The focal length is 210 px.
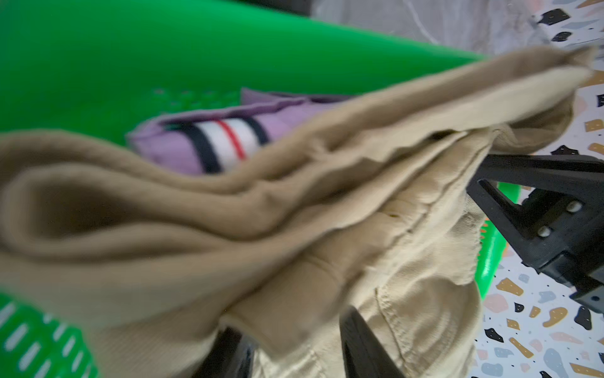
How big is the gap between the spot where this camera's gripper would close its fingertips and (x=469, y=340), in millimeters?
200

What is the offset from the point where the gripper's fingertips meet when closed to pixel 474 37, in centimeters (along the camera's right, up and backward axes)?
(23.4, 24.4, -18.6)

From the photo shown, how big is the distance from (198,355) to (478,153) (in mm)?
160

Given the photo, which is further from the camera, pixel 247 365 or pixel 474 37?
pixel 474 37

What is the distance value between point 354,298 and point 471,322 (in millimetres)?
183

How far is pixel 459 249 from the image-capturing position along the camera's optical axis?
19.5cm

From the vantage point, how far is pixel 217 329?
0.255 feet

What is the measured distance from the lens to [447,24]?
0.808 ft

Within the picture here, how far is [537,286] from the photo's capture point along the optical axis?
0.539m

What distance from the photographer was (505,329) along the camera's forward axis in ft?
1.956

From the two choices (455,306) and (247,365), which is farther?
(455,306)

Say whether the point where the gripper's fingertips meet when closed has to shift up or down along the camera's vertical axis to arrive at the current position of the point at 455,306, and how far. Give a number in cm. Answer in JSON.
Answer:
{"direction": "down", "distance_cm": 4.8}

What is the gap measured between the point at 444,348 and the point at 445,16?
0.320m

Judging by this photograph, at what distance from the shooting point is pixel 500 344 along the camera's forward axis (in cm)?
60.7

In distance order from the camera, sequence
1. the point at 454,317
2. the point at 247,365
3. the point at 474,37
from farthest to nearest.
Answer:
the point at 474,37 → the point at 454,317 → the point at 247,365

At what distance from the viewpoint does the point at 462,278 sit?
0.203 m

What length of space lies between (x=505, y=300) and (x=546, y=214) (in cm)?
67.2

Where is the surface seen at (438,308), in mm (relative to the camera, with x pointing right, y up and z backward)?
(122, -95, -184)

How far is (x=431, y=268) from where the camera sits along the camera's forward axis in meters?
0.186

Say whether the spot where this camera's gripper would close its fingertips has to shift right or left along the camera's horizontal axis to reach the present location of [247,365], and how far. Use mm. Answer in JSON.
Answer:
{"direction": "left", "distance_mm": 20}

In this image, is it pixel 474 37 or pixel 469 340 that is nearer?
pixel 469 340

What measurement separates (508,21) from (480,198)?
339mm

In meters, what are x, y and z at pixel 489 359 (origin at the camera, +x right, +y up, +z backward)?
(0.573, -0.471, -0.634)

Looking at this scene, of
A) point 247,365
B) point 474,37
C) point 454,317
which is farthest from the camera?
point 474,37

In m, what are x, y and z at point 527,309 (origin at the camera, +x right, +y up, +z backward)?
(0.603, -0.290, -0.555)

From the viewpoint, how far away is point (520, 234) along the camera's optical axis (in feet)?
0.484
